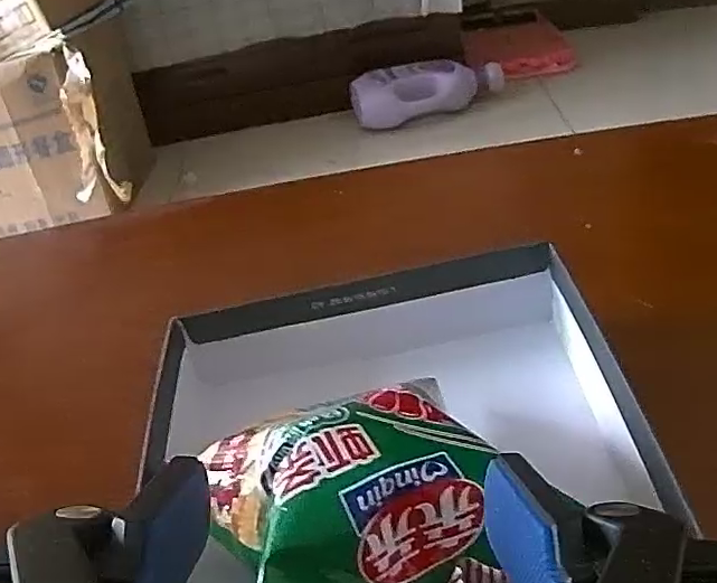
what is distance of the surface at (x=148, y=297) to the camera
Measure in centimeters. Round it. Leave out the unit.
48
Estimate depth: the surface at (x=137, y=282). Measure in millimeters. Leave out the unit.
498
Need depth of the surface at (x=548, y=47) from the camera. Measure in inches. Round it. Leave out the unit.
76
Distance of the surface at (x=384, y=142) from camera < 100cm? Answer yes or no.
No
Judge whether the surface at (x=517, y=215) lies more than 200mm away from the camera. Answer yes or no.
Yes
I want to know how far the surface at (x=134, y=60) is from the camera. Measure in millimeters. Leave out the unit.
1864
